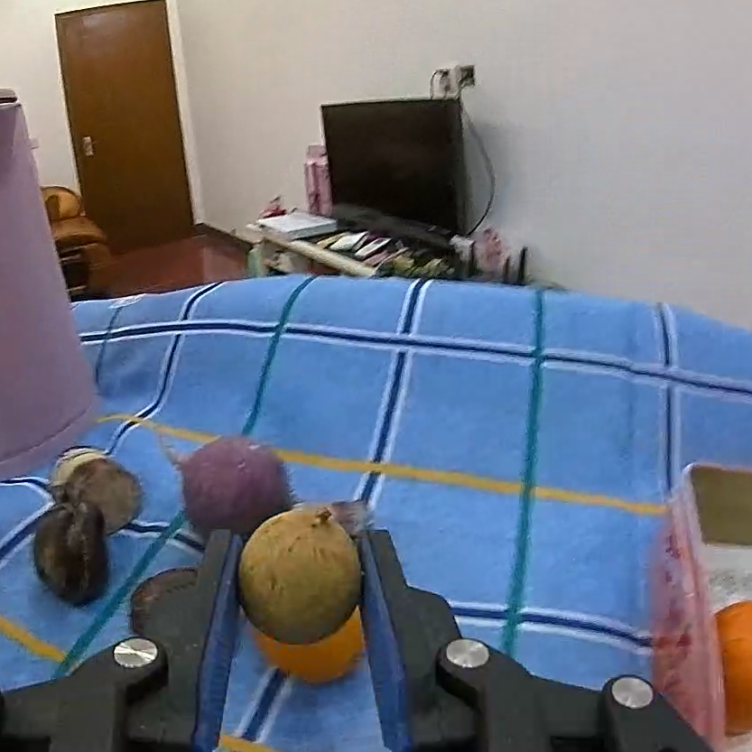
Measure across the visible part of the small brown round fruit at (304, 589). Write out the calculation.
Actual size ≈ 2.7 cm
Edges: (270, 519), (327, 635)
Size in pixels = sqrt((327 - 270)^2 + (635 - 519)^2) = 129 px
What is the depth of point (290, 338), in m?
0.341
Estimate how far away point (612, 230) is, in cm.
124.2
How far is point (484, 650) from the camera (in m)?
0.077
